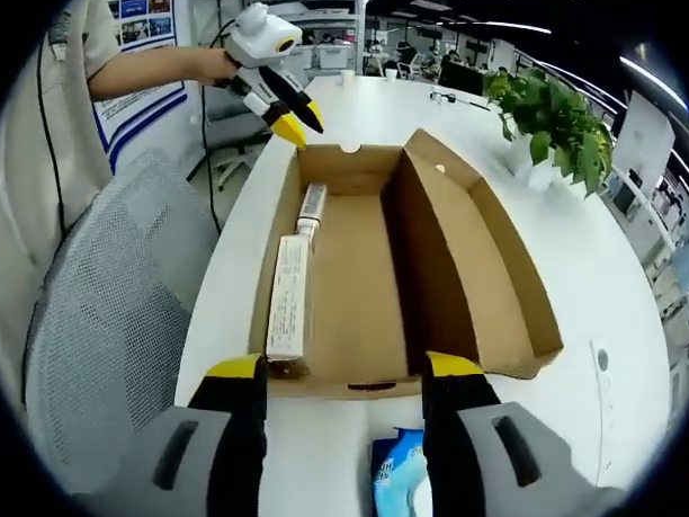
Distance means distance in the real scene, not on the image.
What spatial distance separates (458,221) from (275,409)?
10.67 inches

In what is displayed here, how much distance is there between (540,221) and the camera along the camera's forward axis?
355 mm

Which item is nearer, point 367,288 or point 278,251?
point 278,251

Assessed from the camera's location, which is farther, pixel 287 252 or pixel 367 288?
pixel 367 288

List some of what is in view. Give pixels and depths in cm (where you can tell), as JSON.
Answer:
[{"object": "blue soft wipes pack", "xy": [401, 477]}, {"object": "grey mesh chair", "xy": [106, 324]}, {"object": "long white carton", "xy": [286, 293], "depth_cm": 18.9}]

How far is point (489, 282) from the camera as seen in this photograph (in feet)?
0.66

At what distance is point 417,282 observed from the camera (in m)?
0.25

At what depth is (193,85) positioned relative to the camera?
129.4cm

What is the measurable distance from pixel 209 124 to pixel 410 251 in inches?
78.46

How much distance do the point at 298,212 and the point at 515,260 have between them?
0.977ft

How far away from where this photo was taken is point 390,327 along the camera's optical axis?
0.23 m

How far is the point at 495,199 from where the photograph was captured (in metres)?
0.30

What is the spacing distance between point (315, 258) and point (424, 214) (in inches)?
5.40

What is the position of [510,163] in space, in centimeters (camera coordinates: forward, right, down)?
(46.6, 42.9, -24.1)

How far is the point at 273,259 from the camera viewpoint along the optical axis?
0.20 metres

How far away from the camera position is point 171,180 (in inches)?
9.69

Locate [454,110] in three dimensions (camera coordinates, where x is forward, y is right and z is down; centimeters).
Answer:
(75.6, 45.0, -59.9)
